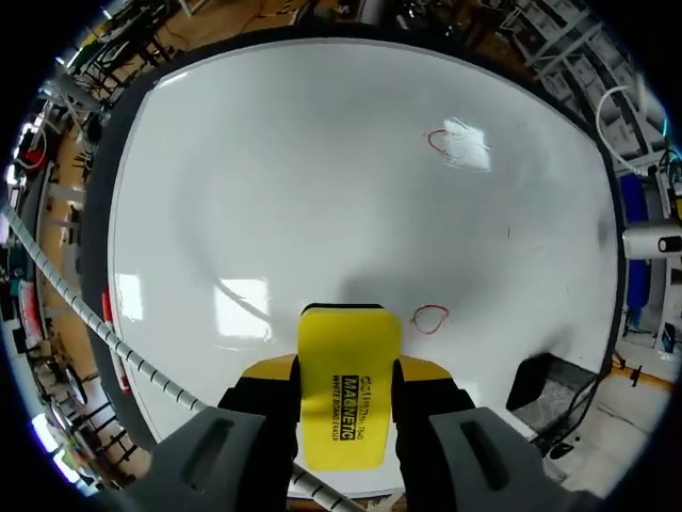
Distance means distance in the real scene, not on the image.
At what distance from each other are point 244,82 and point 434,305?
0.293 m

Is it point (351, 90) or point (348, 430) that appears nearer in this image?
point (348, 430)

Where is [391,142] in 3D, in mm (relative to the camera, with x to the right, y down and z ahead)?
(39, -103, 173)

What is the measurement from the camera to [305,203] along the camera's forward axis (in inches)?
6.67

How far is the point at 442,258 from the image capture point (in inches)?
6.92

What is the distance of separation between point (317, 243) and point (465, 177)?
147 millimetres

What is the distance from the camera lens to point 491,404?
18.1 cm

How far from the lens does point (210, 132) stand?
6.45 inches

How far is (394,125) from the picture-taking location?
0.174 m

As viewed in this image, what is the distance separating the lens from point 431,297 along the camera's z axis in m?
0.175

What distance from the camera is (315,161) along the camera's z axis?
17.0 centimetres

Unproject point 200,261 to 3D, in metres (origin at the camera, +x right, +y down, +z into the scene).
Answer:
(-0.125, 0.000, 0.164)

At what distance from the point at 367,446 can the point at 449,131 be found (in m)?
0.256

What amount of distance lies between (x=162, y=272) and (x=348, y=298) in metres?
0.178

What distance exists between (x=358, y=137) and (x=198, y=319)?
8.35 inches

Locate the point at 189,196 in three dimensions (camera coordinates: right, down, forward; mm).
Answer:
(-144, -59, 163)

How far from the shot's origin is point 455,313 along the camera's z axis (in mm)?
177

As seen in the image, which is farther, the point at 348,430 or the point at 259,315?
the point at 259,315

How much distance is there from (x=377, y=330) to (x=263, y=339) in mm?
114

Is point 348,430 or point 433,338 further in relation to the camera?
point 433,338

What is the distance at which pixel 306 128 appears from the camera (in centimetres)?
16.9
